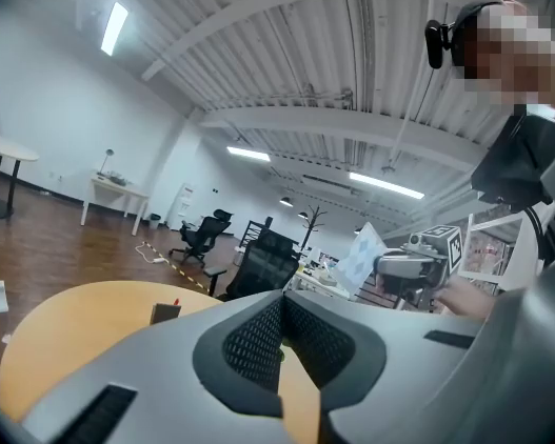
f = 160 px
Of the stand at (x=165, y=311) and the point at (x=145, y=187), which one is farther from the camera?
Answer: point at (x=145, y=187)
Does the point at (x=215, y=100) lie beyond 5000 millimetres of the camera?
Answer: No
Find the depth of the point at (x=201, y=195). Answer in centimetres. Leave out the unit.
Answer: 449.8
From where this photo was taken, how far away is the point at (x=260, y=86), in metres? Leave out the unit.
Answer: 1.961
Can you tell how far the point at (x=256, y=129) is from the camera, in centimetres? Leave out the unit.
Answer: 334.6
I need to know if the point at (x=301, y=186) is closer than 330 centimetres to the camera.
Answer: No
